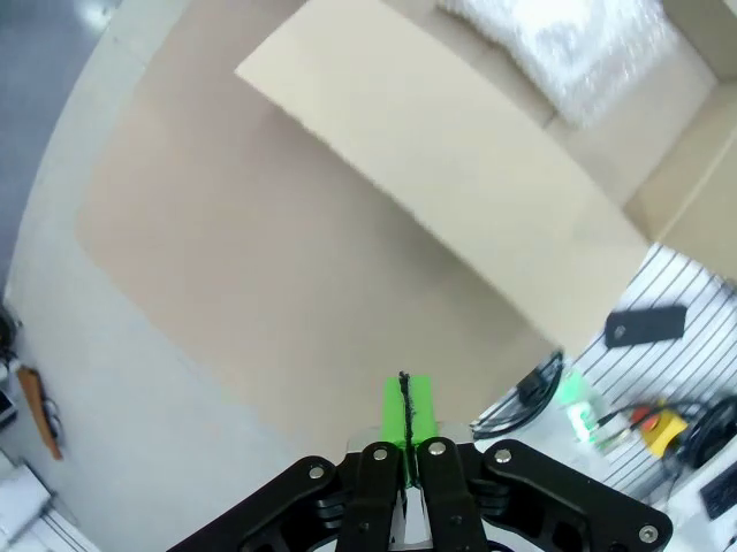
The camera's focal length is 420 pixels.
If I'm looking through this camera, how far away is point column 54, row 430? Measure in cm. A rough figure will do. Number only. 193
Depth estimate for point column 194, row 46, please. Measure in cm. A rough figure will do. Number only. 41
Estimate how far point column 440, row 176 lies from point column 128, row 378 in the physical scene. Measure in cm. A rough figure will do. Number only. 187
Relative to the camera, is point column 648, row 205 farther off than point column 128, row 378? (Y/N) N.
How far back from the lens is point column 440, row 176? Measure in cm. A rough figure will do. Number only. 28
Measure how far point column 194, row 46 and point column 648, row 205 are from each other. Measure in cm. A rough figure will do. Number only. 52
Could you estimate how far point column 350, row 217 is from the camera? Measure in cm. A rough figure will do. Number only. 44
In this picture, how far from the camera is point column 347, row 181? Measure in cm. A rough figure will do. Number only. 43
